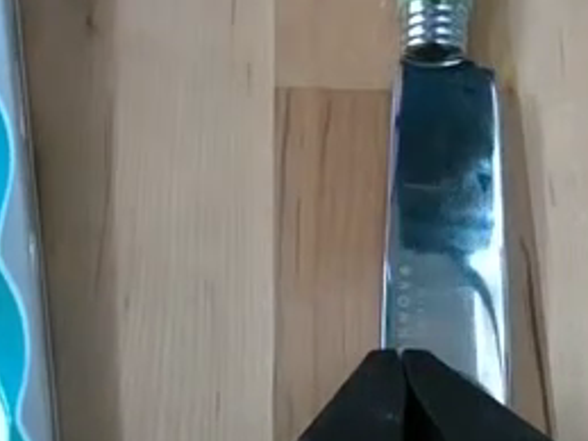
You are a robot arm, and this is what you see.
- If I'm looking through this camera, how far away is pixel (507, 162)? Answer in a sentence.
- In camera coordinates, pixel (507, 162) has a depth of 0.125 metres.
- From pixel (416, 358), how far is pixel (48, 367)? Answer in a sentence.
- Pixel (416, 358) and pixel (48, 367) sit about 0.052 metres from each other.
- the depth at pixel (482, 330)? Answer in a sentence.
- The distance from the camera to pixel (482, 330) is 0.108 metres.
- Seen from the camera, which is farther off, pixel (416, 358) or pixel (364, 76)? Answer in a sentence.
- Between pixel (416, 358) and pixel (364, 76), the object deeper in the scene is pixel (364, 76).
